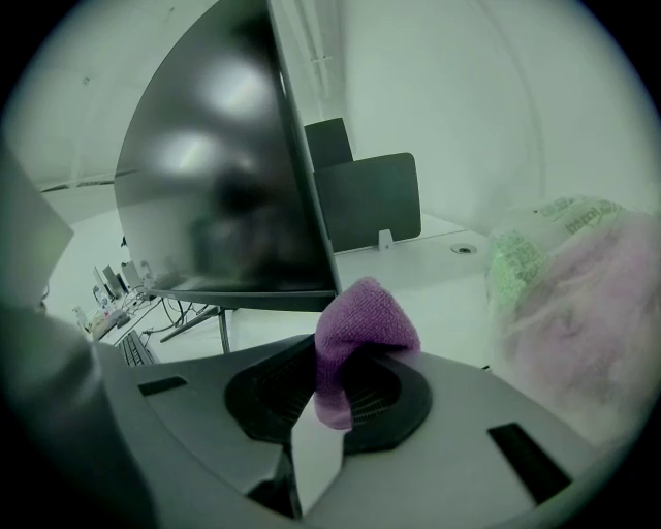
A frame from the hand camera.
farther object (pixel (x=388, y=243) | the cloth near (x=360, y=325)):
pixel (x=388, y=243)
dist pixel (x=377, y=176) to pixel (x=332, y=224):
194 millimeters
pixel (x=332, y=224) distance from viewpoint:
476 millimeters
viewer distance to pixel (x=431, y=291):
264 millimeters
